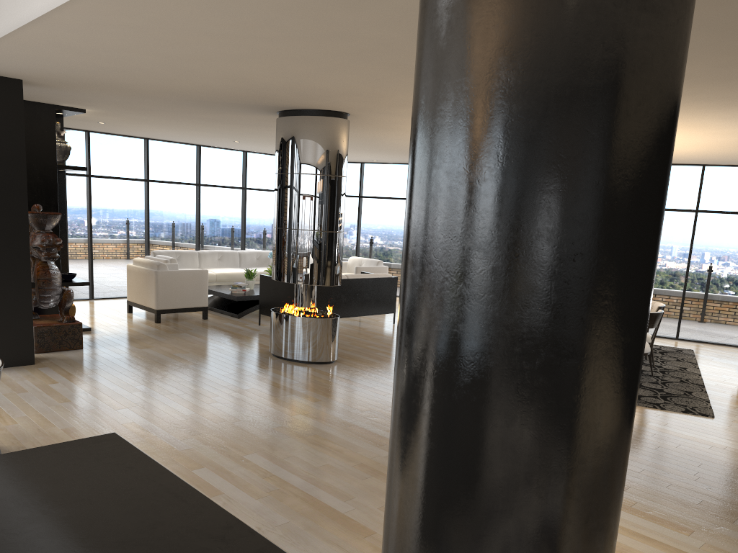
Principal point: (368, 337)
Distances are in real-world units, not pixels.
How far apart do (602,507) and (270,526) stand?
189 cm

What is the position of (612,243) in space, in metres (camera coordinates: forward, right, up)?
(2.00, 0.77, 0.30)

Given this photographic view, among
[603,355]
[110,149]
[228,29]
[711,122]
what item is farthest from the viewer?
[110,149]

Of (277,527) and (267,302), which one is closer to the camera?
(277,527)

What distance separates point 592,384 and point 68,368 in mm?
5713

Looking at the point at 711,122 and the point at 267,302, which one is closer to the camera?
the point at 711,122

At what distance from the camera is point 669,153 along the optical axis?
6.74 feet

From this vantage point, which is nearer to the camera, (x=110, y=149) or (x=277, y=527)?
(x=277, y=527)

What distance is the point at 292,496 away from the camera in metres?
3.85

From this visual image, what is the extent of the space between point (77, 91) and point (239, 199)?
5.98 meters

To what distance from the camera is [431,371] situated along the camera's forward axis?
2160 mm

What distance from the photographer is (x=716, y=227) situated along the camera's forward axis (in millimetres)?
9771

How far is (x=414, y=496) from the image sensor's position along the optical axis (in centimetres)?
227

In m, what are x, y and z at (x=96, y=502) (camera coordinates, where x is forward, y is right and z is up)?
(1.36, -0.58, -0.36)

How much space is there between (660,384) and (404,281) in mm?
5883

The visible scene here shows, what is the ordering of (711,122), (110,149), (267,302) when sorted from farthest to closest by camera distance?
(110,149)
(267,302)
(711,122)

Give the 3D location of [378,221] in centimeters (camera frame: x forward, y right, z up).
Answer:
(1339, 20, 244)

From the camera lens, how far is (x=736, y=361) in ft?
28.7

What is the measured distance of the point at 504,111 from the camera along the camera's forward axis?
193 centimetres

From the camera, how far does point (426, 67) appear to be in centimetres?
206

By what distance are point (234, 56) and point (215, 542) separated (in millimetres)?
4079

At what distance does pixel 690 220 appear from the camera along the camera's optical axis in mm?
9907

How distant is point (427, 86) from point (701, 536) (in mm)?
3059
